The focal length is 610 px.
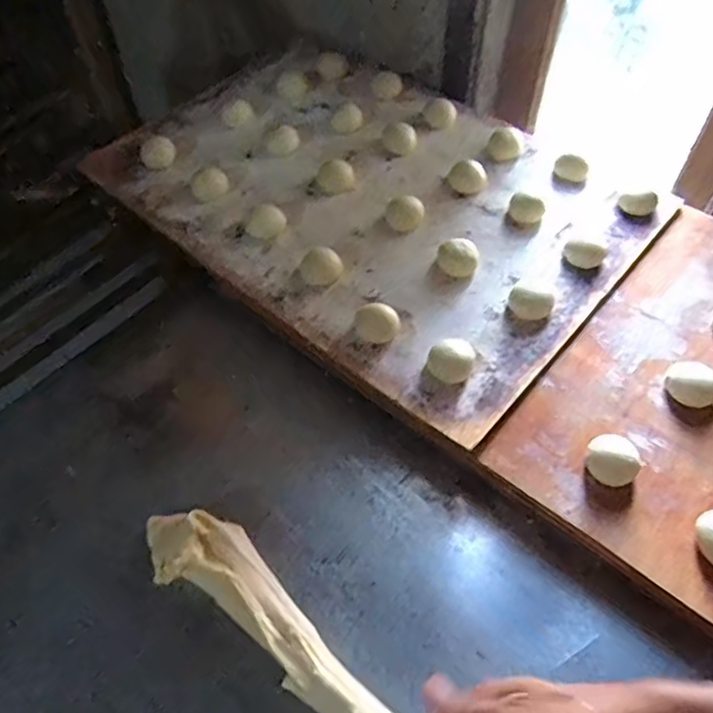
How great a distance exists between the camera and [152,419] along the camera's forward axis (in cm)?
59.8

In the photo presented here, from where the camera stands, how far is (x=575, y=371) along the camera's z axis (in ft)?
1.901

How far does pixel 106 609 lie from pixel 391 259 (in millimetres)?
427

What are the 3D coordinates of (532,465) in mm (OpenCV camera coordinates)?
(151, 93, 525)

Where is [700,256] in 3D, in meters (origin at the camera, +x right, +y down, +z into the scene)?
(0.376, -0.109, 0.670)

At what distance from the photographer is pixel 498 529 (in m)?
0.519

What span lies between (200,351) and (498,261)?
1.090 ft

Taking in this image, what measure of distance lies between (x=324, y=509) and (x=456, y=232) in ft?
1.130

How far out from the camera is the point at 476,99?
0.861 meters

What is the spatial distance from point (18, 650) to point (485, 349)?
46.8 centimetres

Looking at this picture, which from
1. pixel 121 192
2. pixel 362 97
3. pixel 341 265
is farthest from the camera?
pixel 362 97

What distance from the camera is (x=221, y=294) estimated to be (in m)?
0.670

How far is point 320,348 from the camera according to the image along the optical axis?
60.4 cm

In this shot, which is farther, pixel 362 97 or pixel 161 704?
pixel 362 97

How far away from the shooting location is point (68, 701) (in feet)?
1.503

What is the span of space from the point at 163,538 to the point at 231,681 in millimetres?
120

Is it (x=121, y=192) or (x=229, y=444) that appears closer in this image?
(x=229, y=444)

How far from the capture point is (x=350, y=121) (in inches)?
32.21

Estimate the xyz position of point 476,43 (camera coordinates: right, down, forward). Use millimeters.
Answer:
(158, -412, 808)

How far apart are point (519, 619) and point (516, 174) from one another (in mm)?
545

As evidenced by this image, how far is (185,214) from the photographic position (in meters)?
0.720

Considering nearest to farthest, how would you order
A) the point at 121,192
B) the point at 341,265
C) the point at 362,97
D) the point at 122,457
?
1. the point at 122,457
2. the point at 341,265
3. the point at 121,192
4. the point at 362,97
